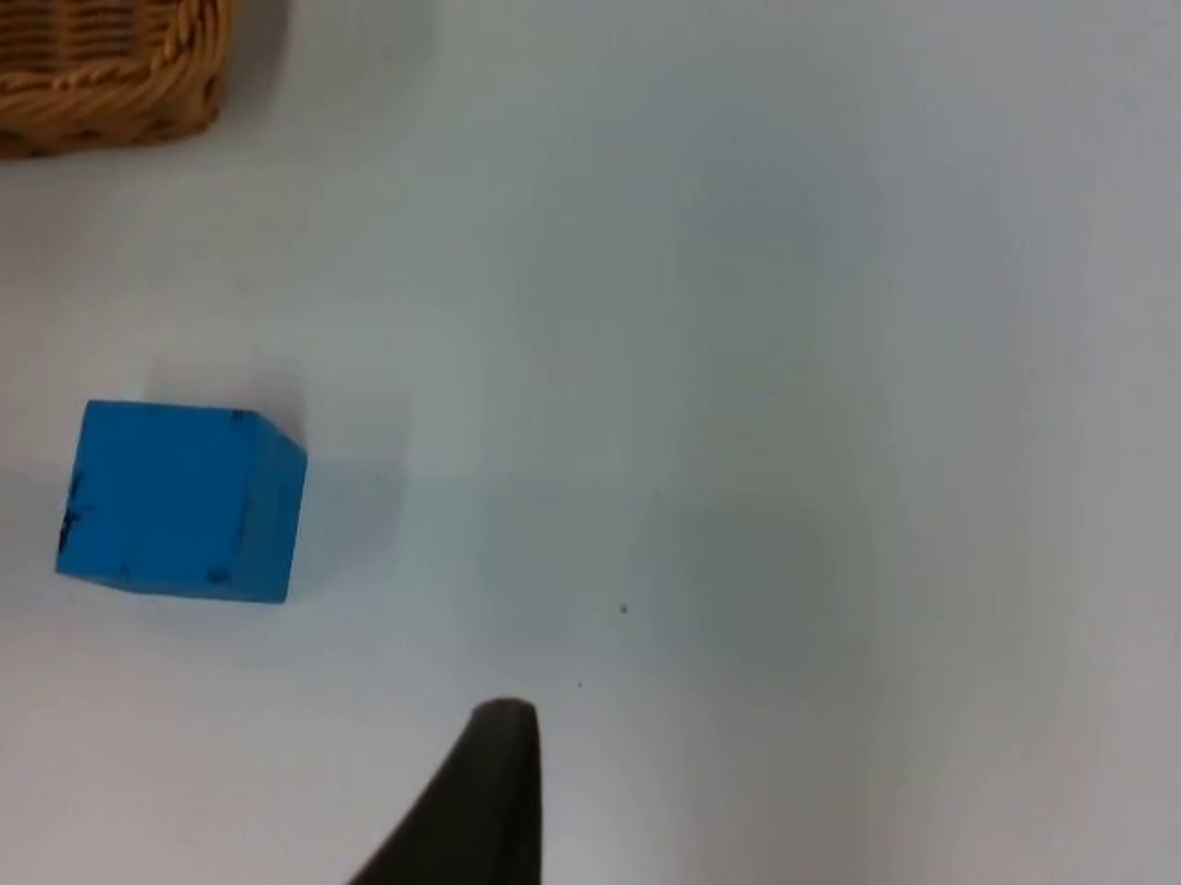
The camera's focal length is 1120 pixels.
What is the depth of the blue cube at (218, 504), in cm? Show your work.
Physical size: about 6.5 cm
Edge pixels: (71, 486), (300, 514)
Size in pixels = sqrt((300 - 71)^2 + (514 - 486)^2) = 231 px
Distance from the camera = focal length * physical size / size in pixels = 1120 * 6.5 / 231 = 31.5 cm
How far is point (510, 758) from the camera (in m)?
0.100
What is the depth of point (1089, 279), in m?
0.363
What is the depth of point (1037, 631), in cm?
33.8
